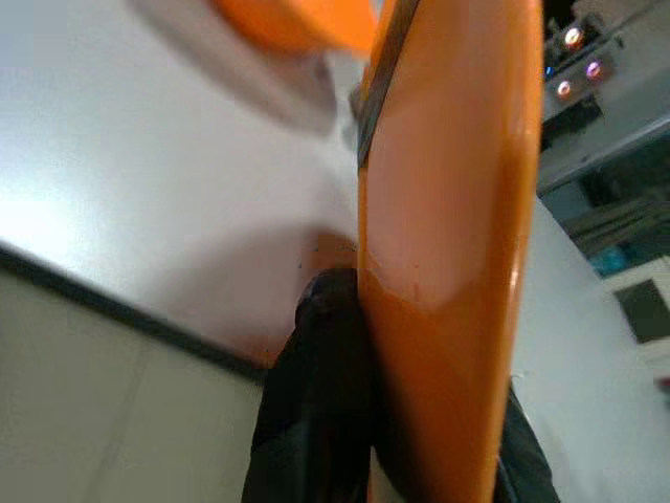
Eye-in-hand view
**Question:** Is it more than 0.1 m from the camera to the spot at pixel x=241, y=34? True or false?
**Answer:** true

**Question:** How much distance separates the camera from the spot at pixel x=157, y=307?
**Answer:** 0.138 m

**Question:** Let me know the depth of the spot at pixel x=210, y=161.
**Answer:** 0.187 m

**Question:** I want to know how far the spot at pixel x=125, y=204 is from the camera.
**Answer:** 0.145 m

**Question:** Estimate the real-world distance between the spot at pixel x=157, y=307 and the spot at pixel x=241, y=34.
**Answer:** 0.186 m

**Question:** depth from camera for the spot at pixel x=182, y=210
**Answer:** 0.162 m

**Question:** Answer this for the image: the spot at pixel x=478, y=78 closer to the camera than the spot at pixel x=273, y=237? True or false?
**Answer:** true

